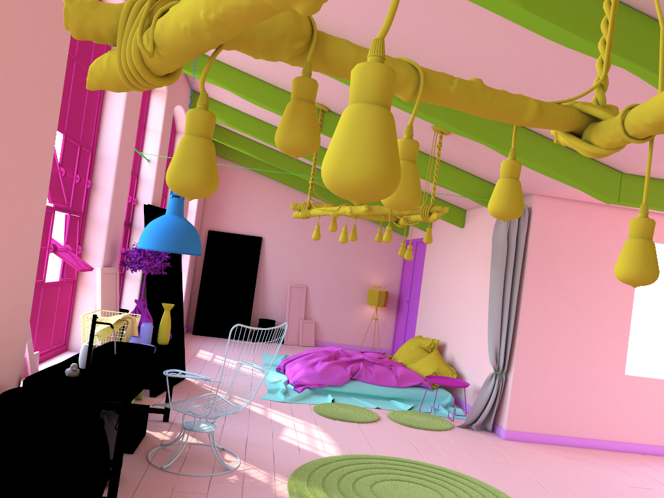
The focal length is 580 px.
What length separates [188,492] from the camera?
4146mm

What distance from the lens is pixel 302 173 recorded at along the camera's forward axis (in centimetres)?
1068

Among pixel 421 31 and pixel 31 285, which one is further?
pixel 421 31

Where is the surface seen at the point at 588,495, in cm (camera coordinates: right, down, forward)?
(233, 218, 523)

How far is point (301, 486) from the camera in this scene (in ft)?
14.4

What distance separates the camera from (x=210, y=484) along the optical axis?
435 cm

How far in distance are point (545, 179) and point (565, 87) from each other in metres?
2.21

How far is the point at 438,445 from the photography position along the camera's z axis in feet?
20.3

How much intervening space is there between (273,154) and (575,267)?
19.1ft

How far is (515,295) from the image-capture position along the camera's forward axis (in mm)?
6841

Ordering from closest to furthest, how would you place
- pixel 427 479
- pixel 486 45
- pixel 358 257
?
1. pixel 486 45
2. pixel 427 479
3. pixel 358 257

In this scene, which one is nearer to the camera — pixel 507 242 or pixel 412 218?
pixel 412 218

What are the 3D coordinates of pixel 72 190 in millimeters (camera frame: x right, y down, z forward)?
(-2125, -529, 4706)

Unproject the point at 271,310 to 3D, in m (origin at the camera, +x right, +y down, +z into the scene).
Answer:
(-1.31, 1.20, 12.46)

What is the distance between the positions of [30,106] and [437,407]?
6459 mm

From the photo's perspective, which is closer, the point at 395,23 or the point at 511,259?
the point at 395,23

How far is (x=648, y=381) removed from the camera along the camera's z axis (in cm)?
701

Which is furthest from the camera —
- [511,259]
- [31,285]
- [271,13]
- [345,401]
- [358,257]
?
[358,257]

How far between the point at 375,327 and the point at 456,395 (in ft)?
14.3

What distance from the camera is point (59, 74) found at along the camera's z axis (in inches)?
141

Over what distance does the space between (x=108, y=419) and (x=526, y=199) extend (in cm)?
532

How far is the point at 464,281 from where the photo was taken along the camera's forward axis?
28.9 feet

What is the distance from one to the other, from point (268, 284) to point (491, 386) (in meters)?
6.49
